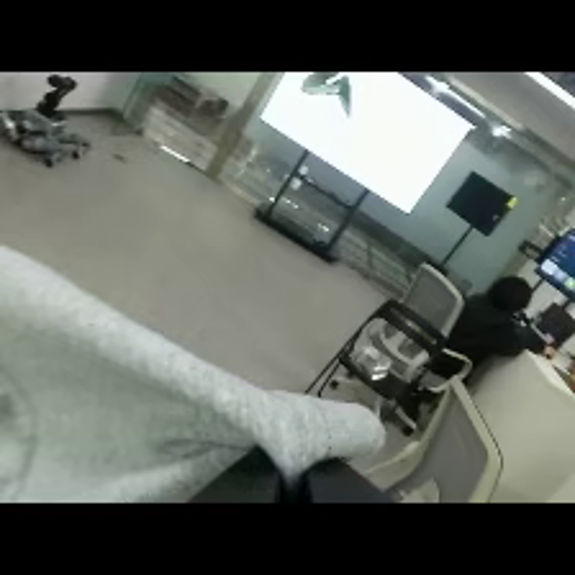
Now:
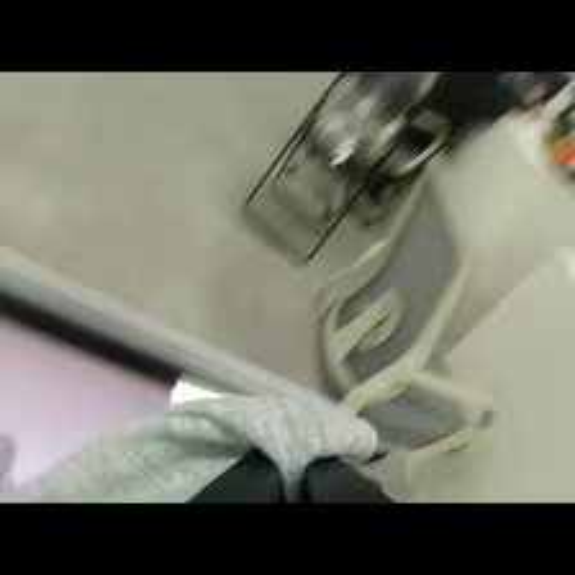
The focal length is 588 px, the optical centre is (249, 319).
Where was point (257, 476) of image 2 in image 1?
on the gripper
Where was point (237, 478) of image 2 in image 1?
on the gripper
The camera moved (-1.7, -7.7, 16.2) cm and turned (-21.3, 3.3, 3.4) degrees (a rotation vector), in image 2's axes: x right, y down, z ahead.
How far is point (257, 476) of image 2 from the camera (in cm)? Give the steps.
Same point in image 1: it moves with the camera, so can't triangulate
Depth ≈ 12.8 cm
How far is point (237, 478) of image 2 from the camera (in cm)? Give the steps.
Same point in image 1: it moves with the camera, so can't triangulate
Depth ≈ 12.4 cm
